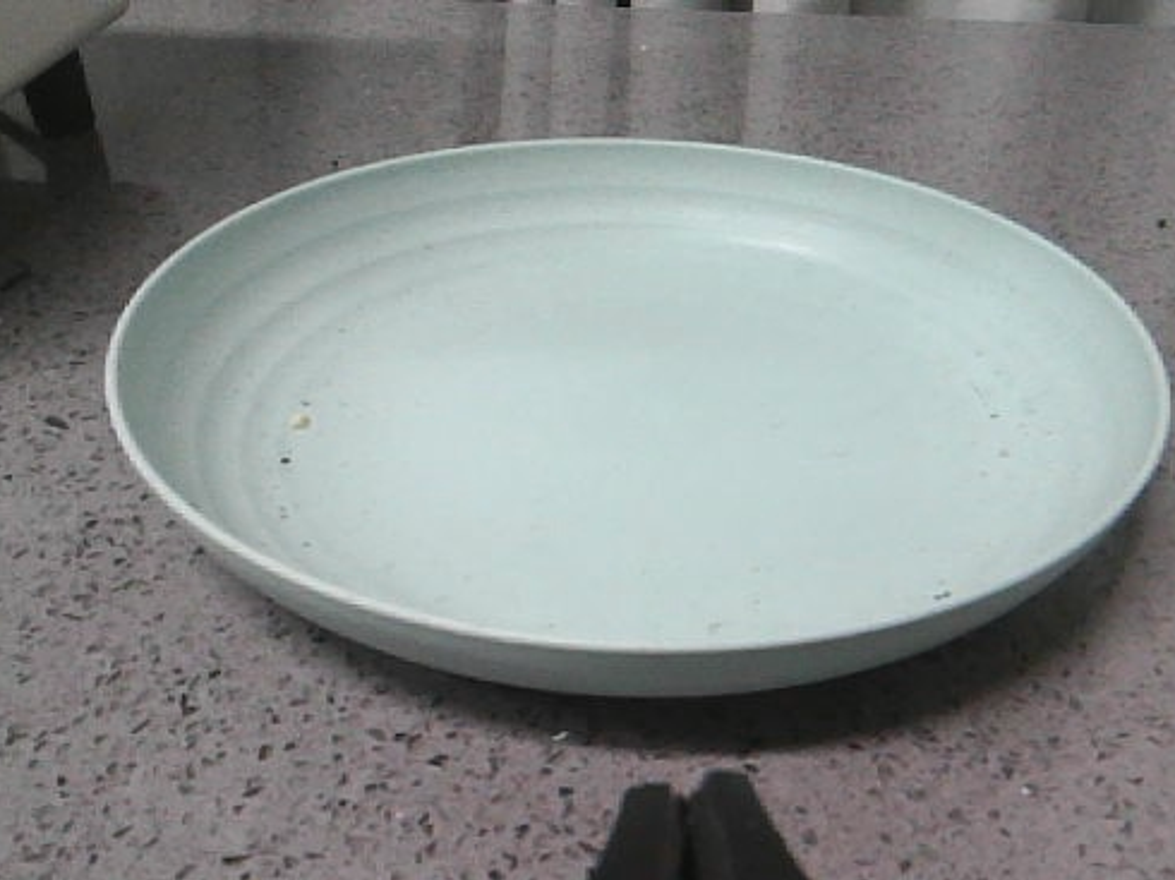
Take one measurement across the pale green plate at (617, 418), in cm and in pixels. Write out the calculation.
True span ≈ 18.8 cm
Opposite edges: (113, 417), (1169, 417)
Span in the image = 1169 - 113 = 1056 px
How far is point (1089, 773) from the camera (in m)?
0.186
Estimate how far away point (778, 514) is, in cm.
23.2
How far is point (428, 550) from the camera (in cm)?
21.9
